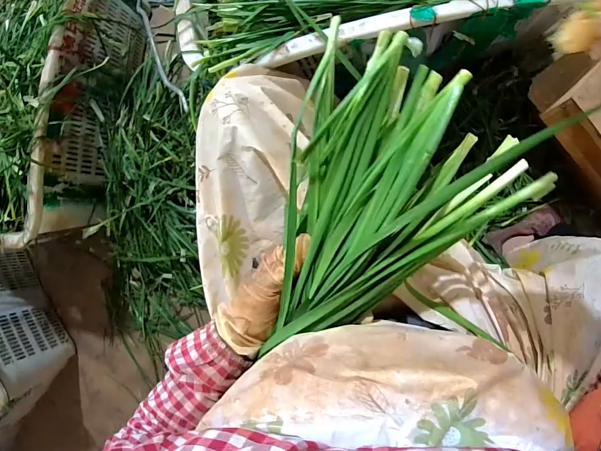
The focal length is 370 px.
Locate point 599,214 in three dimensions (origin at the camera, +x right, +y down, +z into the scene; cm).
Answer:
(69.4, -2.1, 66.1)

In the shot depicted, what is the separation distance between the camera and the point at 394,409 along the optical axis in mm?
205

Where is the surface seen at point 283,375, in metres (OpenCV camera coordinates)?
(-0.014, 0.101, 0.236)

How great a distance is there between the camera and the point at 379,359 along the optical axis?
0.798 ft

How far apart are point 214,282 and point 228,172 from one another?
5.14 inches

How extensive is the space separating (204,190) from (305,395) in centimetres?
24.9

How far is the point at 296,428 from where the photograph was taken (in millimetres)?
198

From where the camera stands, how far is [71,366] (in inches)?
37.95

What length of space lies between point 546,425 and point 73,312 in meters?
1.171

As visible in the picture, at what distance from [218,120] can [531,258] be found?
1.808 feet

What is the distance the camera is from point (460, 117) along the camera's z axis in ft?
2.209

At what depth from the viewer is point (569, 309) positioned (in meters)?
0.356

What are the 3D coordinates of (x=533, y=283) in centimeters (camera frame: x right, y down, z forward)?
(31.3, 8.3, 42.7)

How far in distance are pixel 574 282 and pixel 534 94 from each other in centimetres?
37.6

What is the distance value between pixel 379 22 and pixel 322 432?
1.406 feet

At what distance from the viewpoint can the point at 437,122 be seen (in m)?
0.226

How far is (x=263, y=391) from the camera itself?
236 millimetres

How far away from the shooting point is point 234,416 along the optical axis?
0.234 meters
